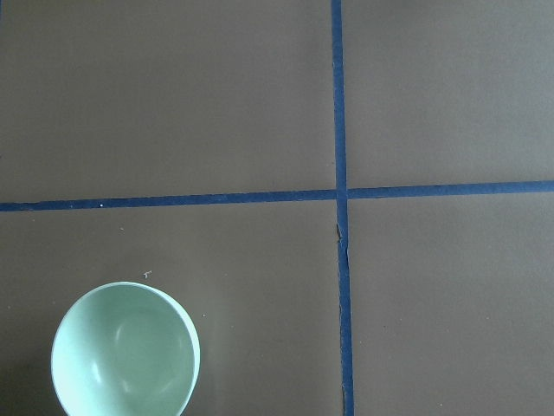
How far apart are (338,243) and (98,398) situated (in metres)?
0.27

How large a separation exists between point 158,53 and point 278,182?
195 mm

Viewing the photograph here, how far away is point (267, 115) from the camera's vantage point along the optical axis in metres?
0.41

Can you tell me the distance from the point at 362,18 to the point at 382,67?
0.06 meters

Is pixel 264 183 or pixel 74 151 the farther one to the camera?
pixel 74 151

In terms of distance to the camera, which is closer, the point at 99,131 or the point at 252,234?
the point at 252,234

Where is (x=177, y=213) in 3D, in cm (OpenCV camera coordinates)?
(-10.4, 0.7, 41.3)

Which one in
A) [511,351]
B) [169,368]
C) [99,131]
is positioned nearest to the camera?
[511,351]

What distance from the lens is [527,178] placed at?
1.196 feet

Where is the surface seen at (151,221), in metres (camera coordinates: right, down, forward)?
(-0.131, 0.015, 0.417)

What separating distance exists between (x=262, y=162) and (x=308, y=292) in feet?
0.45

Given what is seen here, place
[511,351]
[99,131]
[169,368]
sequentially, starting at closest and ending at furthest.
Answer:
[511,351] < [169,368] < [99,131]

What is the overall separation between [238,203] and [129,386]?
0.685 feet

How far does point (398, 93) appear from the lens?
390 millimetres

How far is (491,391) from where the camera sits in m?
0.35

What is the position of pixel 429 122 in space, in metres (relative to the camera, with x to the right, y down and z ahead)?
(0.145, -0.080, 0.383)

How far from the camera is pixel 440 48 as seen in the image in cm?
38.8

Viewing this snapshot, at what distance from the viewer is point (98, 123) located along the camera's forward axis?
0.44 meters

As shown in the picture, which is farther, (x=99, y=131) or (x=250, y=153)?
(x=99, y=131)

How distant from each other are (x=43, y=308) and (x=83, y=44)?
0.29 metres

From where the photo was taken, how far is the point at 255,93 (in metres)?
0.41

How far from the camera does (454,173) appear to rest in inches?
14.76

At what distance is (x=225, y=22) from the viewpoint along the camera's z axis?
1.397 ft
